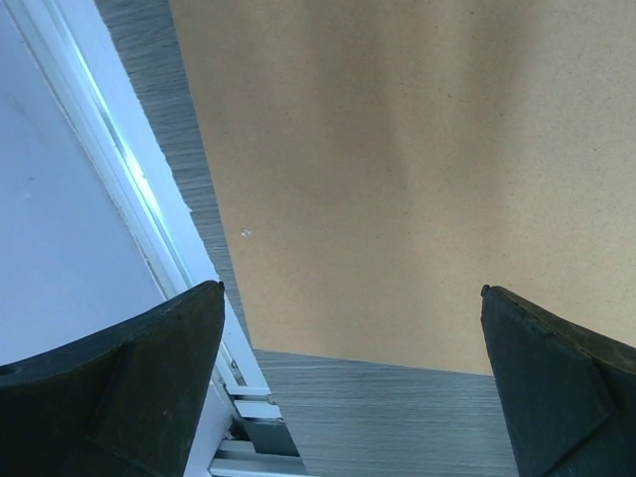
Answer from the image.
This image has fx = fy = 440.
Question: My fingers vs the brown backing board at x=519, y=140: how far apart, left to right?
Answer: 67 millimetres to the right

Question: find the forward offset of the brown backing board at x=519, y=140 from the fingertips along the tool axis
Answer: 61 millimetres

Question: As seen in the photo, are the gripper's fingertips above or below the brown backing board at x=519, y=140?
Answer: below

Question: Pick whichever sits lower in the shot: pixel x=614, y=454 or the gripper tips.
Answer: pixel x=614, y=454

